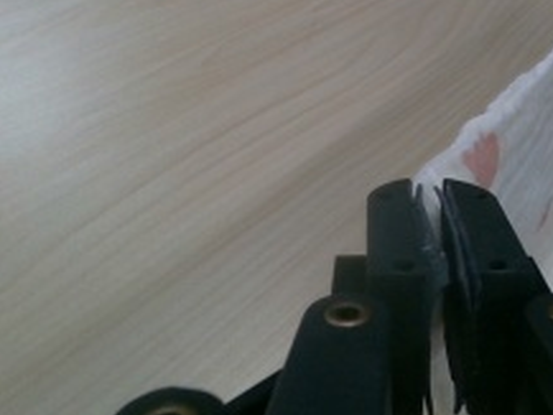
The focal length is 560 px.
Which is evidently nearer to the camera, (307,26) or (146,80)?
(146,80)

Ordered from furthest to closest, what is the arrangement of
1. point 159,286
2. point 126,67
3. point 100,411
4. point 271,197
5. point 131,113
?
point 126,67
point 131,113
point 271,197
point 159,286
point 100,411

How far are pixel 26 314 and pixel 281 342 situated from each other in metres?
0.094

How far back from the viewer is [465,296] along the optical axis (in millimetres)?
79

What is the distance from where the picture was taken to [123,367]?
212mm

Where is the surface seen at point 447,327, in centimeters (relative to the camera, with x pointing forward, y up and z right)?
(8.7, -1.9, 2.8)

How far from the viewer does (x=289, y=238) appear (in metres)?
0.253

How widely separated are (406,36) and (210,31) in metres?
0.131

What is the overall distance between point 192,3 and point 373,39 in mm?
120

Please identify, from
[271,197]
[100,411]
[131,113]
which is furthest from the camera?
[131,113]

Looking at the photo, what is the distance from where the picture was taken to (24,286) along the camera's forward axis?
0.758ft

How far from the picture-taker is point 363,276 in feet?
0.277

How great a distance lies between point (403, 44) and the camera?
1.192 ft

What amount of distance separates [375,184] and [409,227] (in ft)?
0.635

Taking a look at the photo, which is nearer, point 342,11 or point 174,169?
point 174,169

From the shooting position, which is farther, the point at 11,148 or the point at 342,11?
the point at 342,11

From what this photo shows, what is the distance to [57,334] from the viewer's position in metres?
0.219

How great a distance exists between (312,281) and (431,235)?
0.481 ft

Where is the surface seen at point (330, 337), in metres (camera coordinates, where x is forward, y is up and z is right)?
(0.067, -0.016, 0.007)

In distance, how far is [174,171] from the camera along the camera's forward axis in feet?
0.901

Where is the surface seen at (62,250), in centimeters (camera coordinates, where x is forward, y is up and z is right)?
(24.3, -1.7, -8.5)

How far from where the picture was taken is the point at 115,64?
32.2cm

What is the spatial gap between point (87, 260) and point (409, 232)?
0.182 meters
